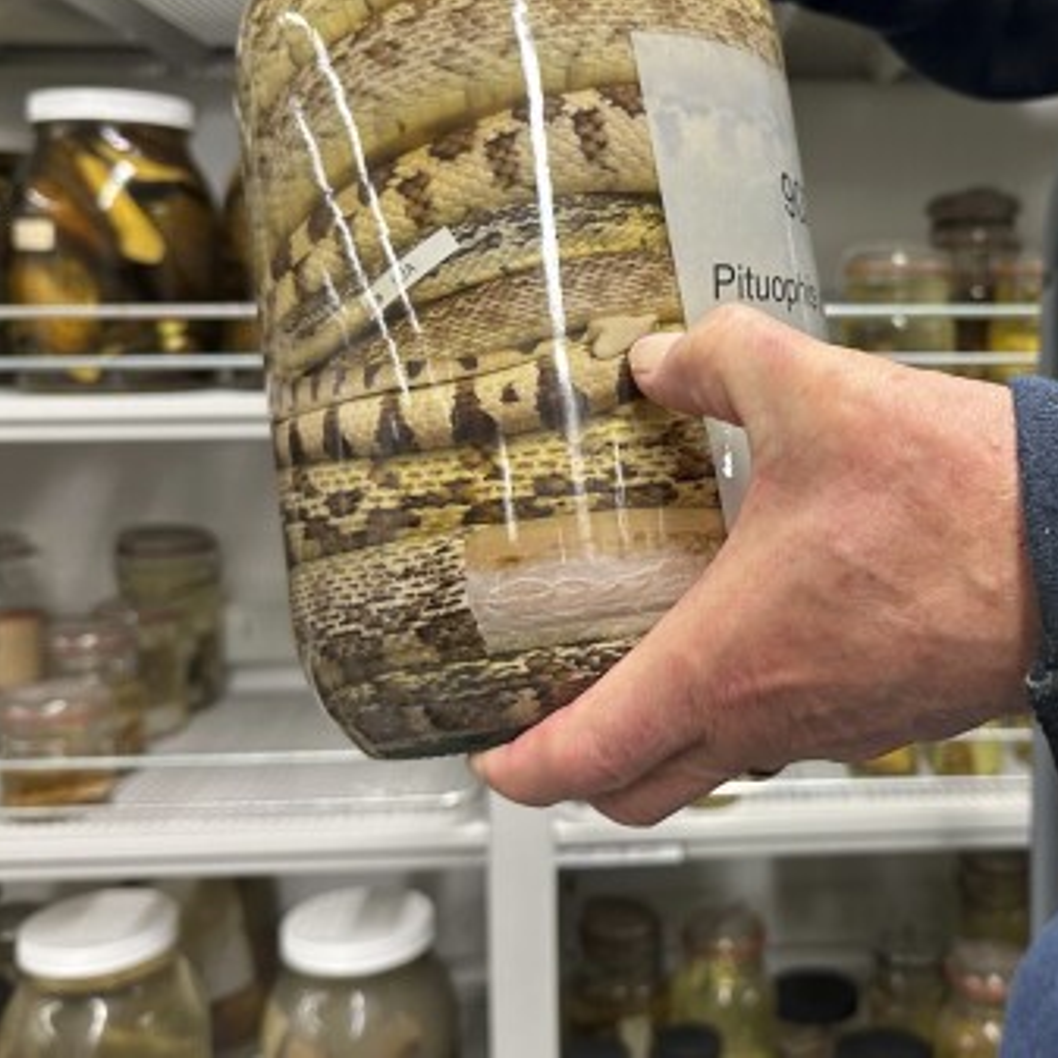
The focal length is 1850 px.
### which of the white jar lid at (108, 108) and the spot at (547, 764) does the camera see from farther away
white jar lid at (108, 108)

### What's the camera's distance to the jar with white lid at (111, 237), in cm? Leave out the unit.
141.5

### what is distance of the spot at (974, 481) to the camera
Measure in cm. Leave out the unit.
71.1

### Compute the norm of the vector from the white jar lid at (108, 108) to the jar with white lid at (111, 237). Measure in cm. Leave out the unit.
9.7

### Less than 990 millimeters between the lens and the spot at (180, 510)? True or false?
false

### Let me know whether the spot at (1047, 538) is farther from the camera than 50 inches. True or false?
false

